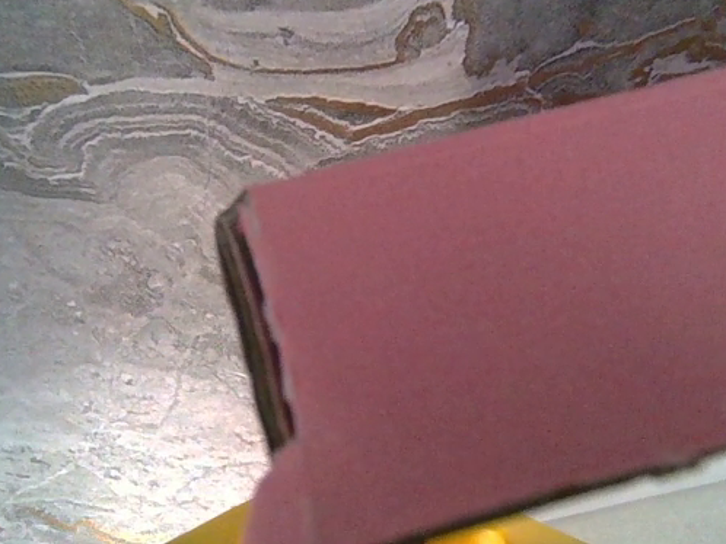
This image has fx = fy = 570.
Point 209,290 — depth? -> 11.3 centimetres
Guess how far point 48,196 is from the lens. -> 10.2 centimetres
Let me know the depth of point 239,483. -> 13.6 centimetres
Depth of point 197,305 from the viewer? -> 11.4 centimetres
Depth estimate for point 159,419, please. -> 12.5 centimetres
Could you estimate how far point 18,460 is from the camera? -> 12.7 centimetres
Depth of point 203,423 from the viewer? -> 12.7 centimetres
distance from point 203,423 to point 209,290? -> 3.4 centimetres
